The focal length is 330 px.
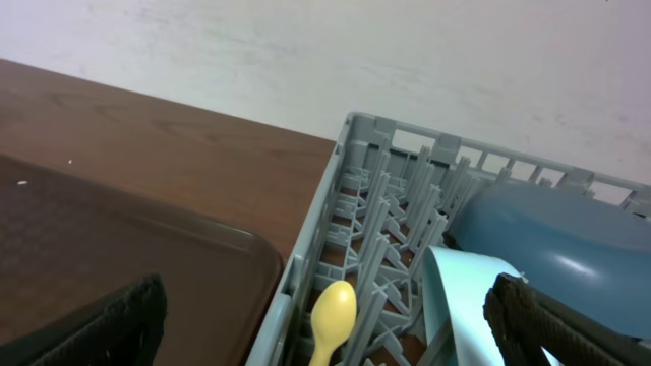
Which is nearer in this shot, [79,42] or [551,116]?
[551,116]

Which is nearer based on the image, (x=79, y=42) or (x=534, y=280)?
(x=534, y=280)

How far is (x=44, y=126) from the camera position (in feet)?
1.519

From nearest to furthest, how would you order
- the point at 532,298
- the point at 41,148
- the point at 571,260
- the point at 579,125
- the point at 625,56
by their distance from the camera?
the point at 532,298
the point at 571,260
the point at 41,148
the point at 625,56
the point at 579,125

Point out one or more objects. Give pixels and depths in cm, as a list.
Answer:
- spoon (334, 311): 24.2 cm

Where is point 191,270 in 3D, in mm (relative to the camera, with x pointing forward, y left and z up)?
(299, 119, -81)

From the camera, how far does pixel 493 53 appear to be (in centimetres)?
50.4

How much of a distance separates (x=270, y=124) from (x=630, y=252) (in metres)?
0.525

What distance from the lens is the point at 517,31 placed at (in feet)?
1.595

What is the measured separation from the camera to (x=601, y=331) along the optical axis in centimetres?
6.5

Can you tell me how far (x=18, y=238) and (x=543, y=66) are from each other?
2.244 ft

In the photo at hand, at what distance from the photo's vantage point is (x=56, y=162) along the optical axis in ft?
1.306

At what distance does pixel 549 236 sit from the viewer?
0.867ft

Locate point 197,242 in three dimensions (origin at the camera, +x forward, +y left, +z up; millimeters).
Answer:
(330, 125, -61)

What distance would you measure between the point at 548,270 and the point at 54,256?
1.331 ft

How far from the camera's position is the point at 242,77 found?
0.587 meters

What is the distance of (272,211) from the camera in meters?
0.399

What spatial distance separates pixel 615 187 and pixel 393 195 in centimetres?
33.6
